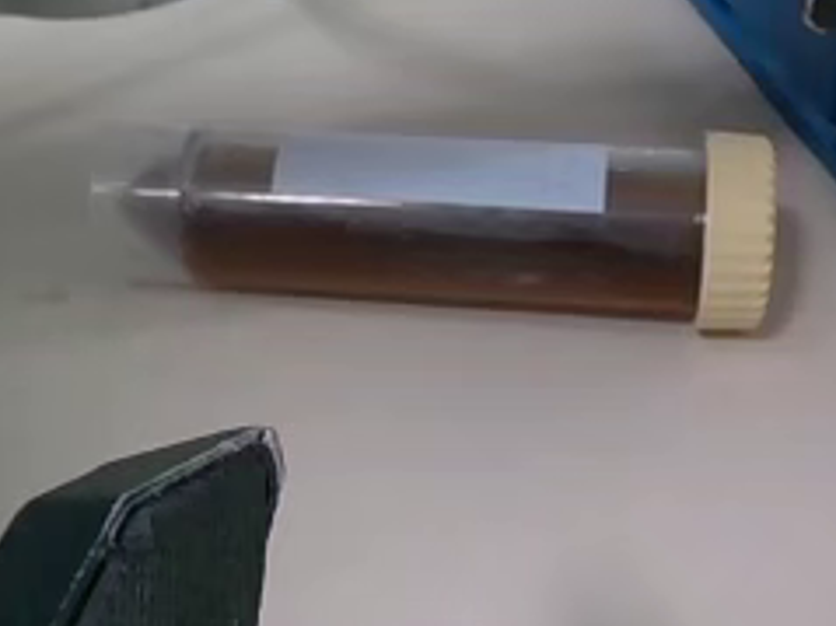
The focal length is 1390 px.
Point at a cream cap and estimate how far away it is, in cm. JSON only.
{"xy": [736, 236], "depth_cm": 22.7}
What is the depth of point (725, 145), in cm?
23.6
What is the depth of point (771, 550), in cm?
20.5
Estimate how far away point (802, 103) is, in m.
0.280
